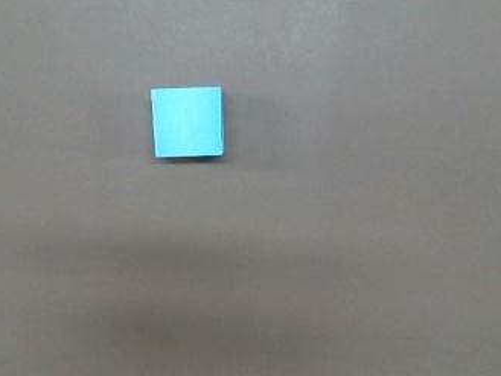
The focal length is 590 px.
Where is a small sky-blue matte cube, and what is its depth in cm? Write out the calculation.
Position in the image: (189, 124)
Opposite edges: (153, 123), (223, 121)
Size in the image = √((223 - 153)² + (123 - 121)²) = 70 px
Actual size ≈ 6.3 cm
Depth = focal length · actual size / size in the image = 590 · 6.3 / 70 = 53.1 cm
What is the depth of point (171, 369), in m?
0.625
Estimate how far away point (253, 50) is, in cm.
56.7
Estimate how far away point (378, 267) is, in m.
0.602
